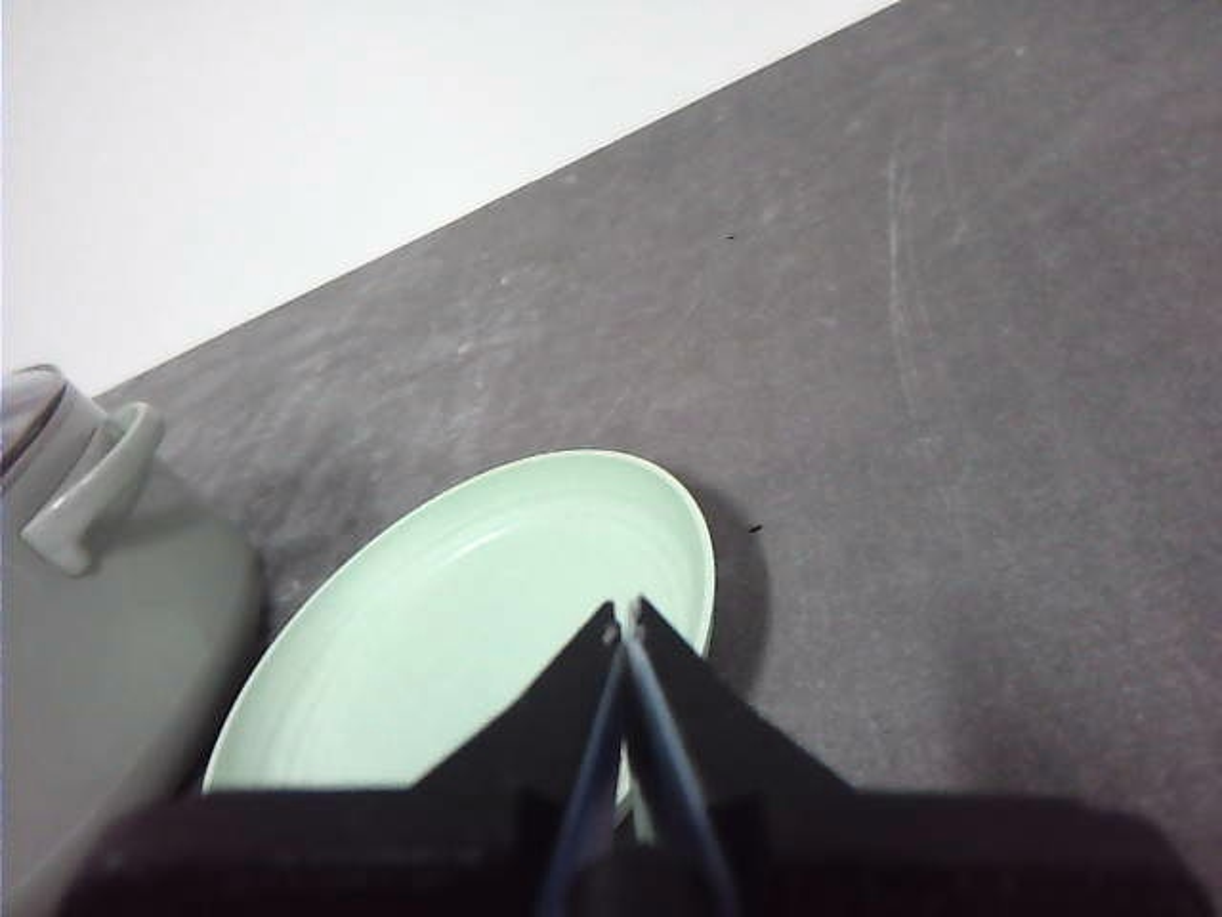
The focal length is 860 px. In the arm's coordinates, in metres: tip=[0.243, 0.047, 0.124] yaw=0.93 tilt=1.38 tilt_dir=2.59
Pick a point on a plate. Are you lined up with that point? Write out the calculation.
Plate: at (451, 610)
Spot straight below the gripper: below the picture
Error right in the picture ≈ -0.125 m
Error up in the picture ≈ 0.160 m
Picture right, in the arm's axes = (cos(yaw), sin(yaw)) = (cos(0.93), sin(0.93)) = (0.598, 0.802)
Picture up, in the arm's axes = (-sin(yaw), cos(yaw)) = (-0.802, 0.598)
Move = error right · picture right + error up · picture up = -0.125 · (0.598, 0.802) + 0.160 · (-0.802, 0.598) = (-0.203, -0.005) m
New position = tip + move = (0.243, 0.047) + (-0.203, -0.005) = (0.040, 0.042) m
Length of the move = √((-0.203)² + (-0.005)²) = 0.203 m
Lined up (within 0.02 m)? 0.203 ≥ 0.02, so no
